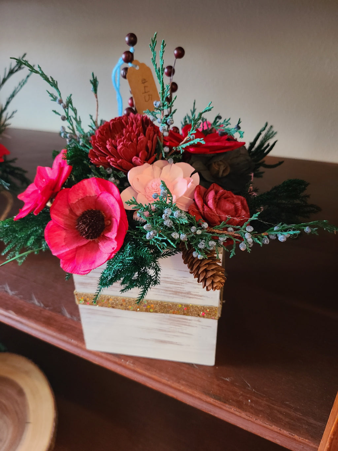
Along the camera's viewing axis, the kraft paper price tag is thirty-seven centimetres out.
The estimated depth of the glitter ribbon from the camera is thirty-six centimetres.
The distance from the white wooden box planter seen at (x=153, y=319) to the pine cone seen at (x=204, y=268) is ten centimetres.
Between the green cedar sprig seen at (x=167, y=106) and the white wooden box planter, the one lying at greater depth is the white wooden box planter.
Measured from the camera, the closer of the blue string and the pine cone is the pine cone.
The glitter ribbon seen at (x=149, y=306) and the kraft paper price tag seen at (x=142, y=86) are twenty-one centimetres apart.
